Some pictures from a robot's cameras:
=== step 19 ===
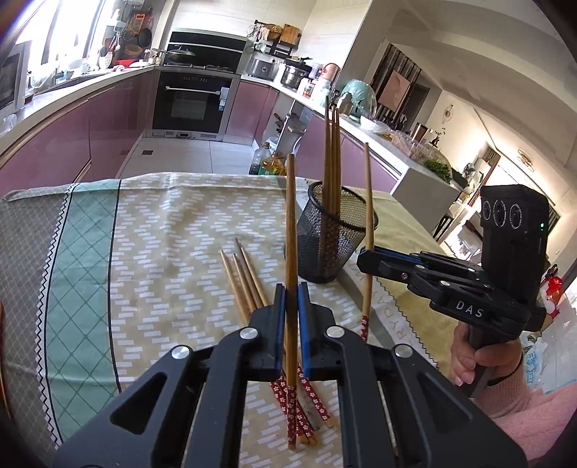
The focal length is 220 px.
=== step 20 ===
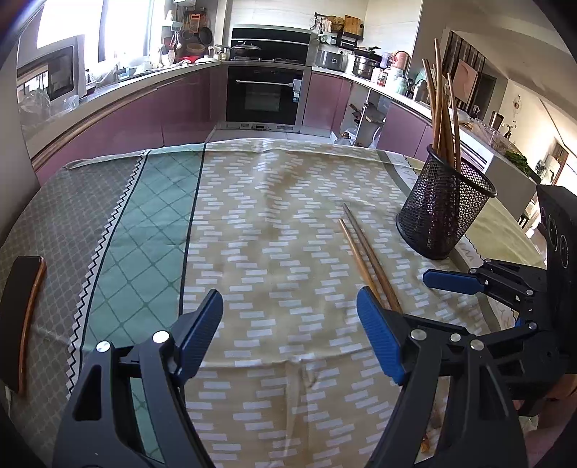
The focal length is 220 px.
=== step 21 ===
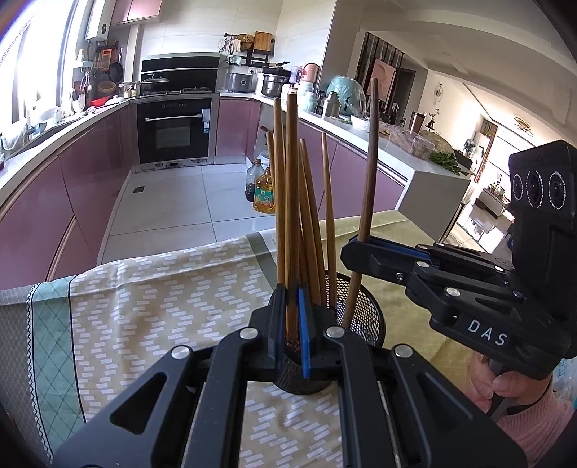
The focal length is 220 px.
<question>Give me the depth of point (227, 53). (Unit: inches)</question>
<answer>~71.5 inches</answer>
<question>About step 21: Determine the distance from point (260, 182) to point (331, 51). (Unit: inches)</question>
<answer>~47.2 inches</answer>
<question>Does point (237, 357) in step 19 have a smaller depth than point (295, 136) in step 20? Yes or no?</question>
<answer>yes</answer>
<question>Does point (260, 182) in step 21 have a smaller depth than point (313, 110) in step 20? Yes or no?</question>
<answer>yes</answer>
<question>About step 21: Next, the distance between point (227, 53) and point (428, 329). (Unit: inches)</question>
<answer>~111.0 inches</answer>
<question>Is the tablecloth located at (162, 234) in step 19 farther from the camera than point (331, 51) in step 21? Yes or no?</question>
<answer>no</answer>
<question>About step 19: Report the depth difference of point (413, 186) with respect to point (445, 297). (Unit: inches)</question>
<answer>~26.3 inches</answer>
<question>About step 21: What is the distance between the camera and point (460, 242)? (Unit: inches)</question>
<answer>~110.7 inches</answer>
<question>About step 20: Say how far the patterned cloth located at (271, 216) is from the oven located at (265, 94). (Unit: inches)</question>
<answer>~87.6 inches</answer>
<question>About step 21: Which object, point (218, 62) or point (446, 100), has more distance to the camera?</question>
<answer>point (446, 100)</answer>
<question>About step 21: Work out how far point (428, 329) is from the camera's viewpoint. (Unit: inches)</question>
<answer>~10.1 inches</answer>
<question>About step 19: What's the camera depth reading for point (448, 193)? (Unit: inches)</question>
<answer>~36.7 inches</answer>
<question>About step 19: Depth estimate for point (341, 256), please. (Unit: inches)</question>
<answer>~9.9 inches</answer>
